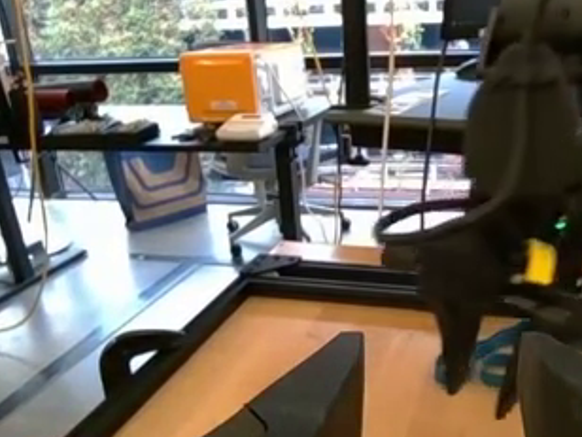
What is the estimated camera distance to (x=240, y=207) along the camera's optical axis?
3.67m

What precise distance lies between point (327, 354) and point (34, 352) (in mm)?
2605

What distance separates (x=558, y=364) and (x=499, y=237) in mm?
247

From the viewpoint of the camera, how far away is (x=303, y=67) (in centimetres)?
250.0

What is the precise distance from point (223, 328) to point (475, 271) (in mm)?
405

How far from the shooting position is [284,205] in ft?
8.13

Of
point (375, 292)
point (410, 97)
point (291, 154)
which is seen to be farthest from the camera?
point (291, 154)

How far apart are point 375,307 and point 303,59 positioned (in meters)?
1.95

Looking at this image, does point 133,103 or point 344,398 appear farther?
point 133,103

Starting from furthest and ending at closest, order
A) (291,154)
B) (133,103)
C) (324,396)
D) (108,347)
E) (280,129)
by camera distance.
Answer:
1. (133,103)
2. (291,154)
3. (280,129)
4. (108,347)
5. (324,396)

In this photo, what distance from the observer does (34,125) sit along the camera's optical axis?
2243 millimetres

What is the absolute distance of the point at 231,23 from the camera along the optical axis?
11.787ft

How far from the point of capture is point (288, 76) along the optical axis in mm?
2395

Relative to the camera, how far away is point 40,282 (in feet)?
10.10

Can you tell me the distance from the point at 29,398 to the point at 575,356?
2360 mm

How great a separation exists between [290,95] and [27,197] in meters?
1.81

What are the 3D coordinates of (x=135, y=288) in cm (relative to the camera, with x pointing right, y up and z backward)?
(-69.7, -32.5, -293.7)

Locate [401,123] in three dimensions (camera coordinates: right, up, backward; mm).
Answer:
(187, 158, -1020)

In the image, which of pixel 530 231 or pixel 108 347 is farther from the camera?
pixel 108 347

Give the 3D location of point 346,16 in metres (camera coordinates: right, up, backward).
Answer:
(0.102, 0.354, -1.090)

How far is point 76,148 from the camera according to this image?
223.3 cm

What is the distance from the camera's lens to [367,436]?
48.8 centimetres

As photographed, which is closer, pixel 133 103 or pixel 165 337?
pixel 165 337
